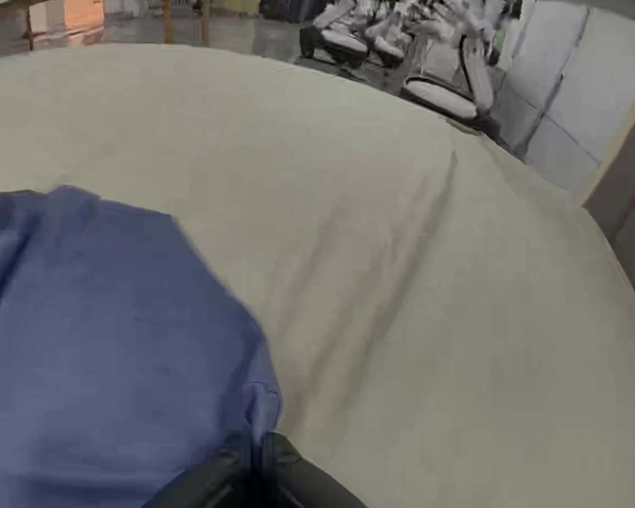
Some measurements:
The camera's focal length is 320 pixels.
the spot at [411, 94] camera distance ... 191.9 cm.
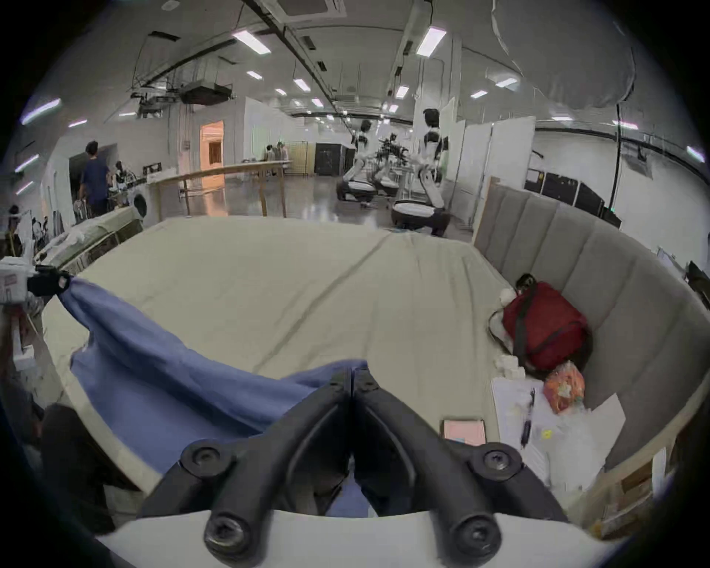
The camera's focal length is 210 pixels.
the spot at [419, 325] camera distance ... 44.8 cm.
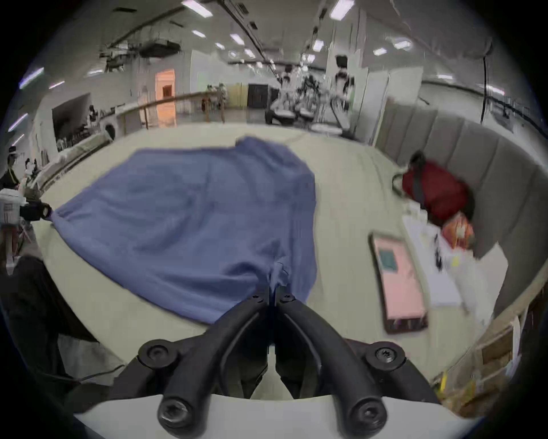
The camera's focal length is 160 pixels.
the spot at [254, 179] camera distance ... 32.1 cm.
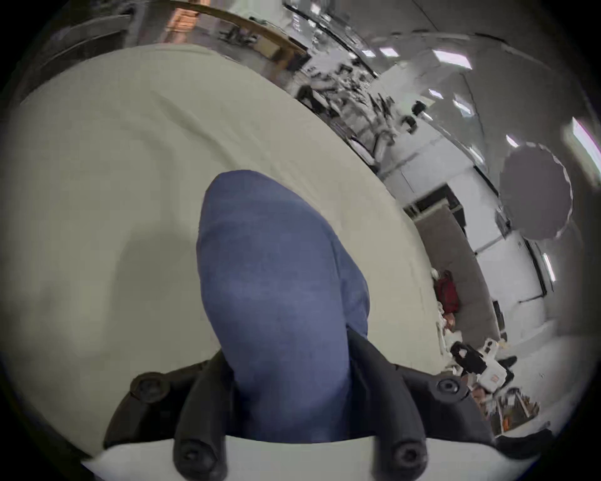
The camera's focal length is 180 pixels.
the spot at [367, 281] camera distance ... 31.6 cm.
